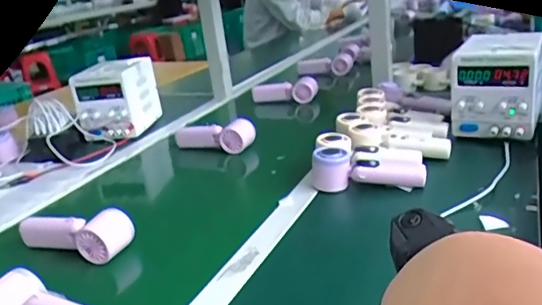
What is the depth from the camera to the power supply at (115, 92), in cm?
119.0
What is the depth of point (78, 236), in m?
0.663
